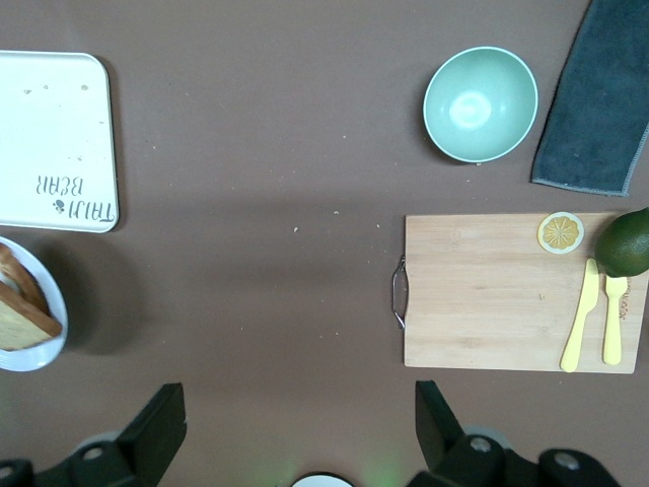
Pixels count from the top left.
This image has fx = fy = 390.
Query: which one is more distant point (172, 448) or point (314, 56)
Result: Point (314, 56).
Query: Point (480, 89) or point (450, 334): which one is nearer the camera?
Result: Point (480, 89).
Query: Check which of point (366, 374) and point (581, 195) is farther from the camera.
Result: Point (366, 374).
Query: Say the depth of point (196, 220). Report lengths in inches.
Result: About 24.0 in.
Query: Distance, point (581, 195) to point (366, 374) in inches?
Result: About 16.1 in.
